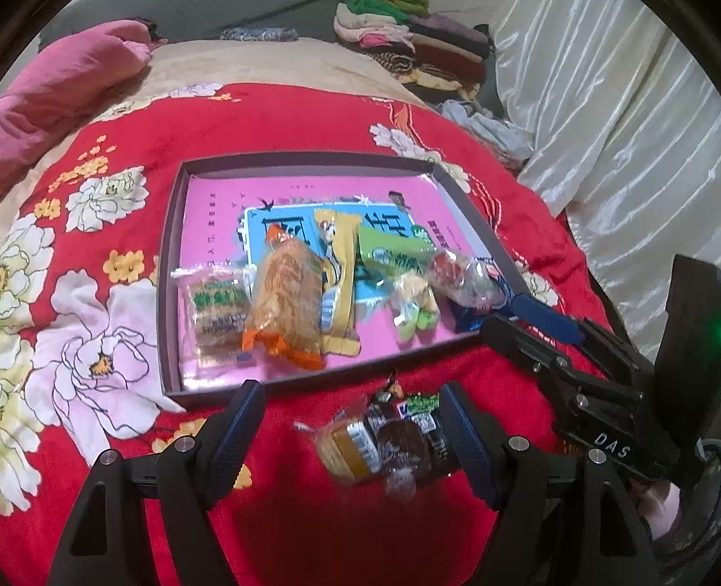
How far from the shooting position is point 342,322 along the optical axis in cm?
18.7

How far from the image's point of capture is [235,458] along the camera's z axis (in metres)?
0.076

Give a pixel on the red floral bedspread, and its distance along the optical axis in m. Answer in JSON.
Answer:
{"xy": [276, 122], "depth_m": 0.372}

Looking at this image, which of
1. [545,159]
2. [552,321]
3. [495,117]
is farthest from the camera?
[495,117]

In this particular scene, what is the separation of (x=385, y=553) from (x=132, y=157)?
1.517 feet

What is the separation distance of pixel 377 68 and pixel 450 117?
0.576 m

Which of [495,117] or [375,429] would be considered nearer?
[375,429]

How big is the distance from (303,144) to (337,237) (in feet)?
0.727

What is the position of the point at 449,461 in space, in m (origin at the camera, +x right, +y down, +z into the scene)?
(0.060, 0.111, 0.164)

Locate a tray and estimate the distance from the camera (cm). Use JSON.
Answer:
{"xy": [170, 287], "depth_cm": 17.2}

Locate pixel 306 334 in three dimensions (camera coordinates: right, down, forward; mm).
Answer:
(-30, 23, 158)

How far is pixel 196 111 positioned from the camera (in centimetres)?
34.4

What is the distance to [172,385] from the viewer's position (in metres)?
0.136

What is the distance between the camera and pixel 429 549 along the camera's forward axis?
0.133 m

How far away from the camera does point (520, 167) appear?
4.064 ft

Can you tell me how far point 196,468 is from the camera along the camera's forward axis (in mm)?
61

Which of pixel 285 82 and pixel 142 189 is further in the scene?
pixel 285 82

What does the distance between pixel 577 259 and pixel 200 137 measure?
0.582m

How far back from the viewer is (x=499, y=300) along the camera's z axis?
23.2 cm
